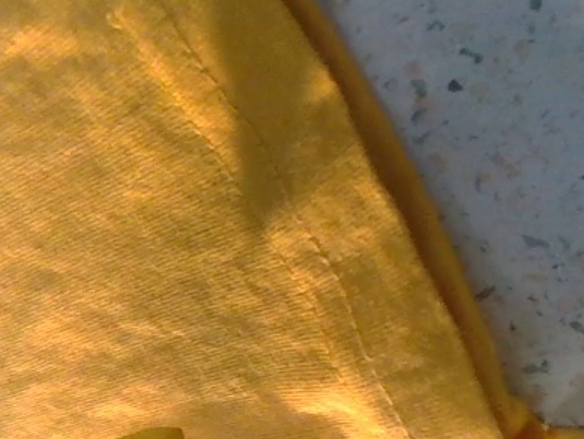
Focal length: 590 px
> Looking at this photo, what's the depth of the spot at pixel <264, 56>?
3 inches.
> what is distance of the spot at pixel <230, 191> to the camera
3 inches.
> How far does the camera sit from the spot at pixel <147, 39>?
3 inches.
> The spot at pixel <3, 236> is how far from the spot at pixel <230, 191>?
2 inches.
